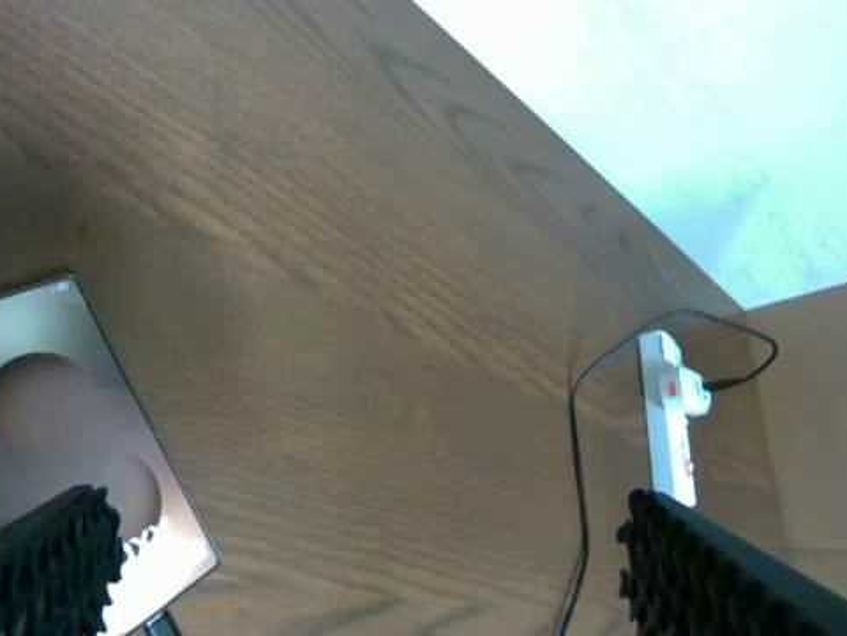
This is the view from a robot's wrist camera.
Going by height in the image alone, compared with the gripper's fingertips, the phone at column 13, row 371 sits higher.
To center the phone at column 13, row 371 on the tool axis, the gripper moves 16.4 cm to the left and 5.9 cm down.
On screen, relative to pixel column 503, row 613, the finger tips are higher.
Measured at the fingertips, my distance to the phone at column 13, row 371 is 22.6 cm.
